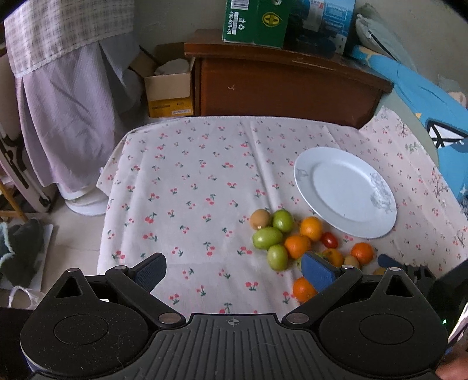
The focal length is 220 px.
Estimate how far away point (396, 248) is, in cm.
27.1
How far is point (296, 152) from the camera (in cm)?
39.4
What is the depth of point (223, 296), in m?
0.219
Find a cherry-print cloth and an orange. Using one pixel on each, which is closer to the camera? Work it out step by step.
Cherry-print cloth: pixel (184, 185), depth ~ 31.7 cm
Orange: pixel (296, 244), depth ~ 24.0 cm
Depths: 24.0 < 31.7
Closer: orange
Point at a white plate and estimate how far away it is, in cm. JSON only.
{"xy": [342, 188], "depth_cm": 34.0}
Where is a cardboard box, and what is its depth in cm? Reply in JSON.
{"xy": [251, 21], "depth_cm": 29.1}
